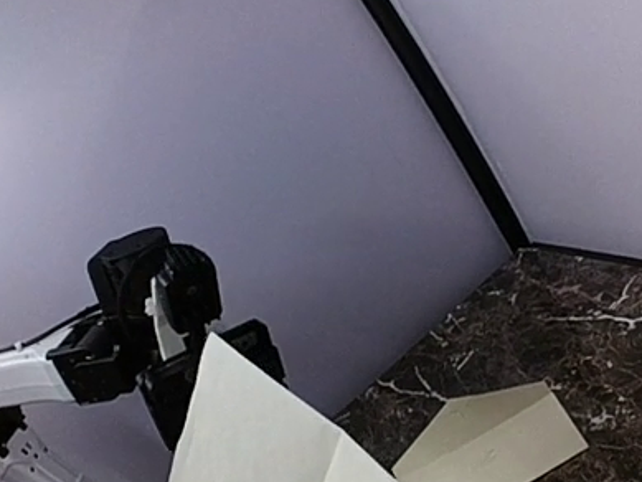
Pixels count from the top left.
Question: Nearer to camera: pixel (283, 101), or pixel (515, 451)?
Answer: Pixel (515, 451)

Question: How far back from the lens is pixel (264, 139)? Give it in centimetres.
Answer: 84.5cm

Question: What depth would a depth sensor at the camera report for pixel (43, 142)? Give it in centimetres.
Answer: 73.6cm

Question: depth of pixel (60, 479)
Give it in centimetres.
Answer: 57.1cm

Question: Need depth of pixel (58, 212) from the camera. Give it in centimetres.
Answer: 75.2cm

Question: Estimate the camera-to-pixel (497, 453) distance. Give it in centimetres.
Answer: 58.7cm

